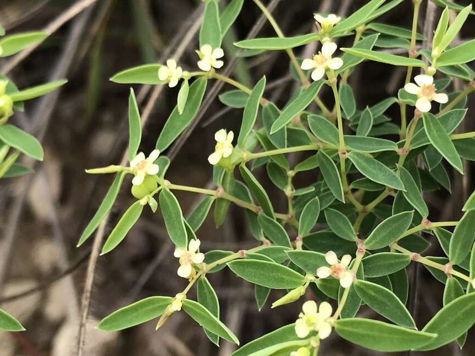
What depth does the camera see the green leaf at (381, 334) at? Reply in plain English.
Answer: Estimated at 16.9 centimeters.
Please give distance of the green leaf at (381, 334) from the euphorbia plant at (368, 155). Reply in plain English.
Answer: roughly 4.3 centimeters
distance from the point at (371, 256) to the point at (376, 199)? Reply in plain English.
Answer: 1.9 centimeters or so.
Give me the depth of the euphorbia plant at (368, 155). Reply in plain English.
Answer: Maybe 19.5 centimeters.
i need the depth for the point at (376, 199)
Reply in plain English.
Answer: Roughly 20.6 centimeters.
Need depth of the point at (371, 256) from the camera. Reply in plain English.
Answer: The depth is 19.1 centimeters.
